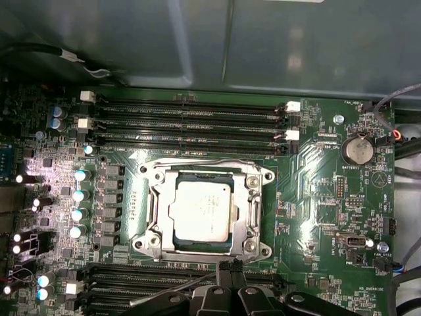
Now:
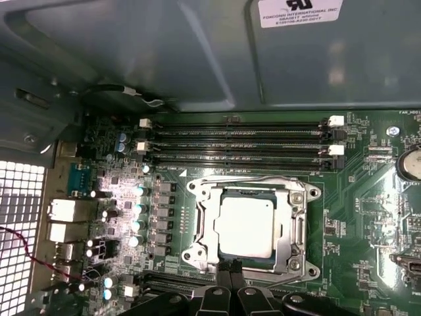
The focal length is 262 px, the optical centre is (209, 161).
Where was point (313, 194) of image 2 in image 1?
[267, 177]
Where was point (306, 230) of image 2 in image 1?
[261, 212]
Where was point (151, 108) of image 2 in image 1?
[94, 79]
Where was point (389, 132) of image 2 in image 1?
[335, 120]
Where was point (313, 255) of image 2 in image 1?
[266, 235]
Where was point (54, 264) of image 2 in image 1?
out of view
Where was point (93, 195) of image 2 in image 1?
[19, 181]
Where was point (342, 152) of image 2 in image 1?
[297, 137]
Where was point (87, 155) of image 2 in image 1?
[9, 132]
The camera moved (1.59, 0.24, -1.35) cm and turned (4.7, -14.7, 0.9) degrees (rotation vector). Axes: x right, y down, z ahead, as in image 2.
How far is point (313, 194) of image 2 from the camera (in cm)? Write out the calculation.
In image 1: (267, 177)
Lens distortion: small
With the camera's turn undone = (267, 177) rotated by (-4.7, 14.7, -0.9) degrees = (345, 200)
Parallax in x = 345 − 313 = 32 px
Pixels from centre = 345 − 209 = 136 px
Depth = (focal length × move right − pixels from centre × move ahead) / parallax = (262 × 1.59 − 136 × (-1.35)) / 32 = (416.58 − (-183.6)) / 32 = 600.18 / 32 = 18.8 cm
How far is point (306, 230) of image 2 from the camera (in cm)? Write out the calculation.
In image 1: (261, 212)
Lens distortion: small
With the camera's turn undone = (261, 212) rotated by (-4.7, 14.7, -0.9) degrees = (339, 239)
Parallax in x = 339 − 306 = 33 px
Pixels from centre = 339 − 209 = 130 px
Depth = (focal length × move right − pixels from centre × move ahead) / parallax = (262 × 1.59 − 130 × (-1.35)) / 33 = (416.58 − (-175.5)) / 33 = 592.08 / 33 = 17.9 cm
